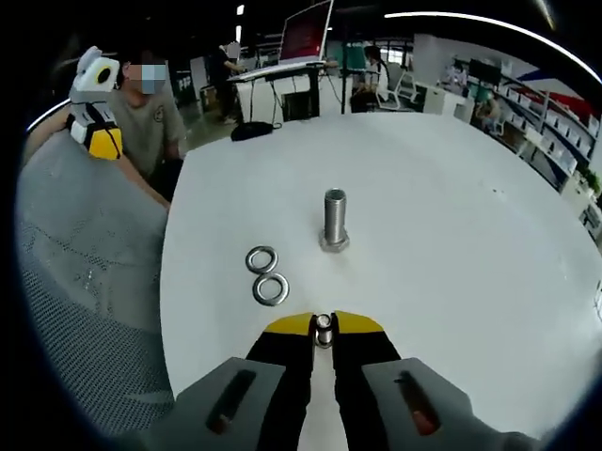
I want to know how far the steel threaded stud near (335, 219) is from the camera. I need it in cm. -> 18.1 centimeters.
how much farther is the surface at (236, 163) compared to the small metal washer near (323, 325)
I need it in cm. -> 25.2 centimeters.
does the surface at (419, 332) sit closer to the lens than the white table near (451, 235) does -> Yes.
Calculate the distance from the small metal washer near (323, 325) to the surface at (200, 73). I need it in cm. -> 539.8 centimeters.
